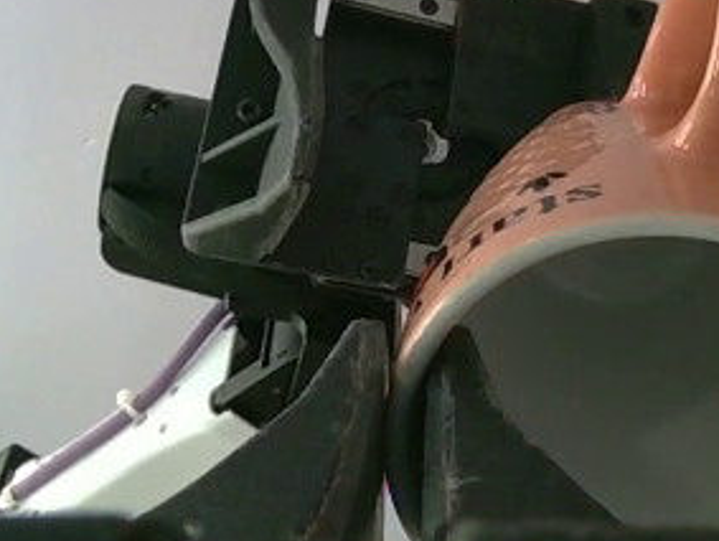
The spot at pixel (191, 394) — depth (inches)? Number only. 17.2
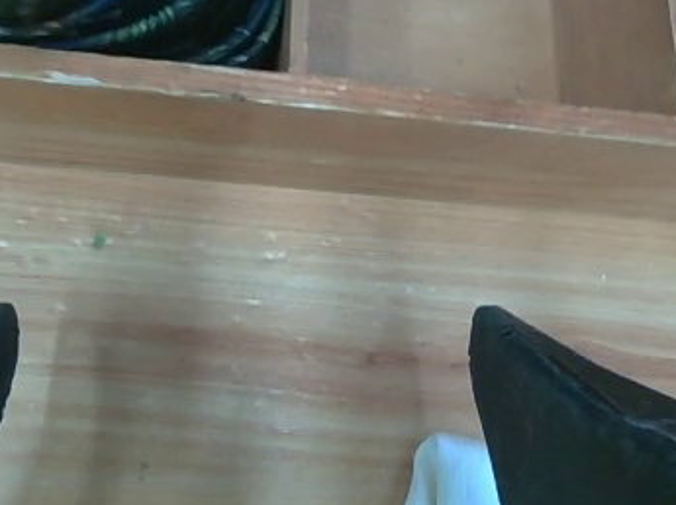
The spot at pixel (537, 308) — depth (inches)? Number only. 7.9
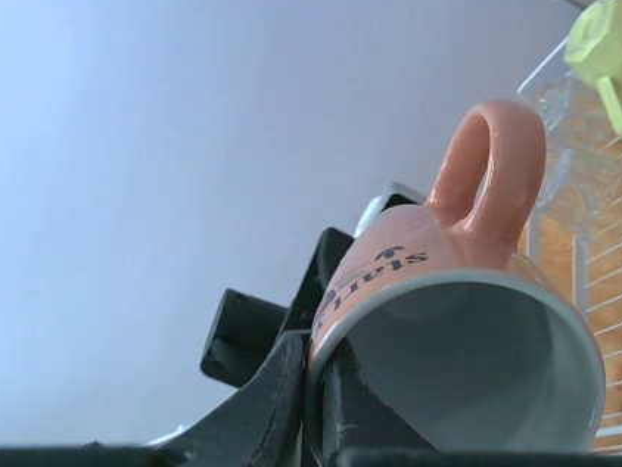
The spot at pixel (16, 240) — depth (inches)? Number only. 31.8
